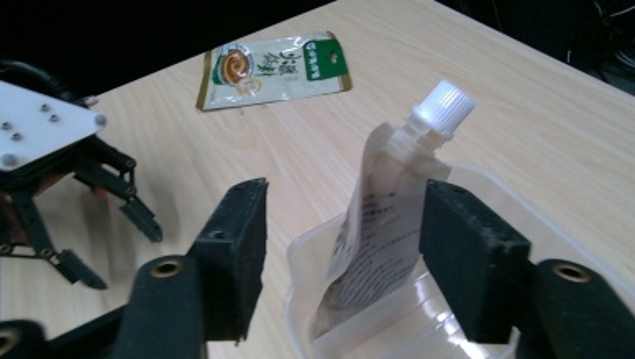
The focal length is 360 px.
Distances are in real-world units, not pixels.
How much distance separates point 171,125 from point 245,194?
35.5cm

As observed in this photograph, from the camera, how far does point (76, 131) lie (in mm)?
209

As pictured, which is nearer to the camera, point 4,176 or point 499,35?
point 4,176

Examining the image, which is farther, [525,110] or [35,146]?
[525,110]

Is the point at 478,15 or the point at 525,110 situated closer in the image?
the point at 525,110

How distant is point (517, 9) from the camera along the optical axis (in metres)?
1.25

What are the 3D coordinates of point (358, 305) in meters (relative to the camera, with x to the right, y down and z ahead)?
(0.023, 0.070, 0.198)

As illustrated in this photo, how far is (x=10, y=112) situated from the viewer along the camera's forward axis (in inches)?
7.52

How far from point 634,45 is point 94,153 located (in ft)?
5.94

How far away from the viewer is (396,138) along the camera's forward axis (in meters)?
0.16

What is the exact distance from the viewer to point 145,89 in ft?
1.49

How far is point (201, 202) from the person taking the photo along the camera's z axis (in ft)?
1.09

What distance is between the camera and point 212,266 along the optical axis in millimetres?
69

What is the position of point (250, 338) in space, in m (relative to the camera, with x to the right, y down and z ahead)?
(-0.048, 0.113, 0.252)

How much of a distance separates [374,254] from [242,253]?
124mm

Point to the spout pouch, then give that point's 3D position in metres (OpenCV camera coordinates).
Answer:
[381,220], at (0.031, 0.020, 0.174)

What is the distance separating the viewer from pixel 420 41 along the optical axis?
467 millimetres

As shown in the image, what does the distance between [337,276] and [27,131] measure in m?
0.19
